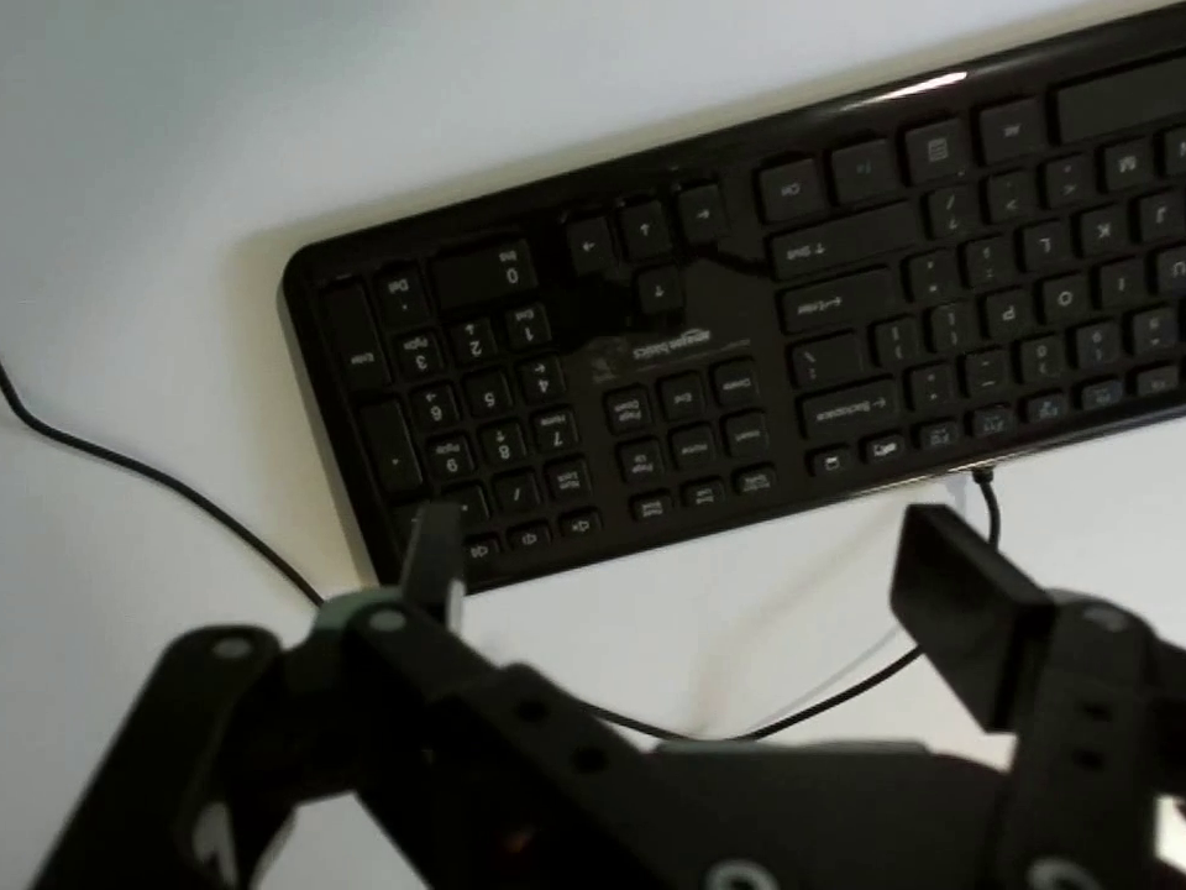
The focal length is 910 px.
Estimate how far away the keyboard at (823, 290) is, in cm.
31.4
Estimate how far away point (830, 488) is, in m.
0.326
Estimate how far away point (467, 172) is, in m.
0.303
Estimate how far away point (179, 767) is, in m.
0.090
